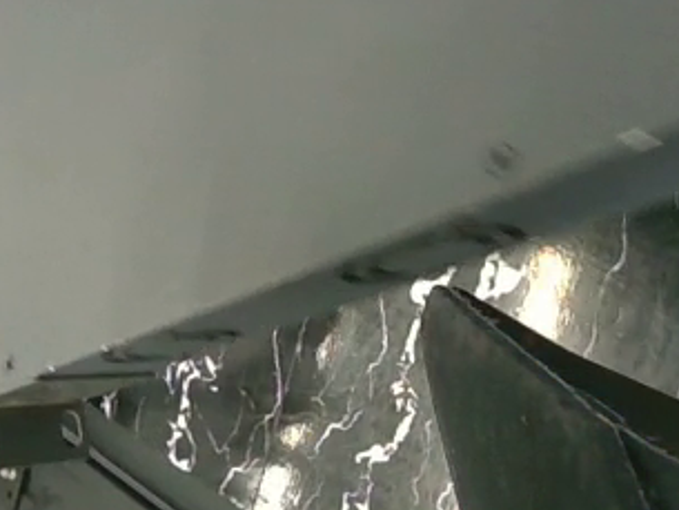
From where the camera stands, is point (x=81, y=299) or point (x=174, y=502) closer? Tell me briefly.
Point (x=81, y=299), it seems.
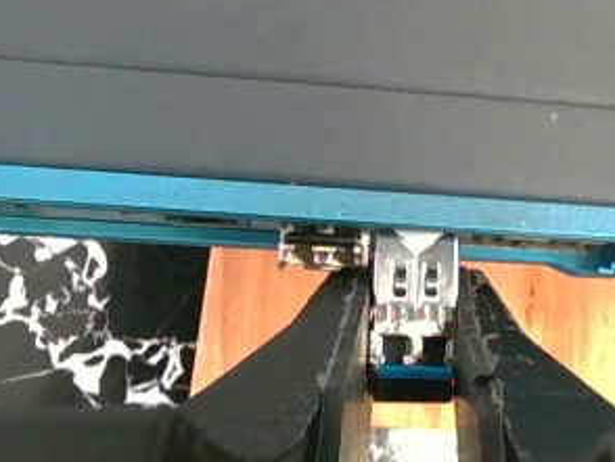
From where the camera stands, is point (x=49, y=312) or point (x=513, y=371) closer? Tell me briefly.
Point (x=513, y=371), it seems.
